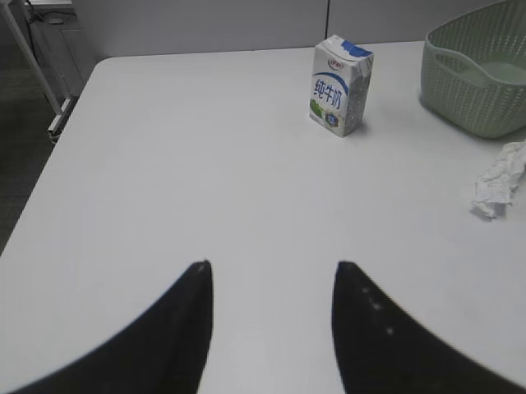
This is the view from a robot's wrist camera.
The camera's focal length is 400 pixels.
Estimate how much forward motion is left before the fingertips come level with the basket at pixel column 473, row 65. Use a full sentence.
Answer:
In the pointing direction, the distance still to close between the jaws and the basket at pixel column 473, row 65 is 368 mm.
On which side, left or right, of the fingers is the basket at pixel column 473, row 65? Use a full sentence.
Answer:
Relative to the gripper, the basket at pixel column 473, row 65 is on the right.
